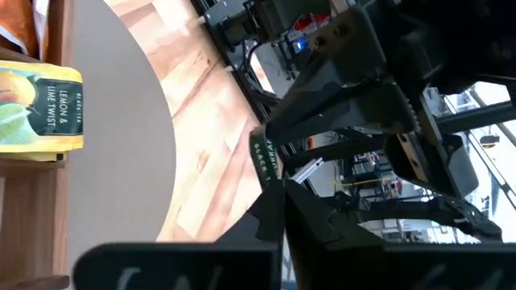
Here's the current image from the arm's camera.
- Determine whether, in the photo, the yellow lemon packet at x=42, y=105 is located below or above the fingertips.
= above
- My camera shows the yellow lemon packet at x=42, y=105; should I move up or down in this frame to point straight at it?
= up
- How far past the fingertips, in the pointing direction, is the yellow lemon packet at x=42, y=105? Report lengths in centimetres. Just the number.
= 7.7
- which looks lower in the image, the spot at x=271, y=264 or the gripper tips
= the spot at x=271, y=264
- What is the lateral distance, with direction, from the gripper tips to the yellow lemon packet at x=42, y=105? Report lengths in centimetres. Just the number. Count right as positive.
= -15.8
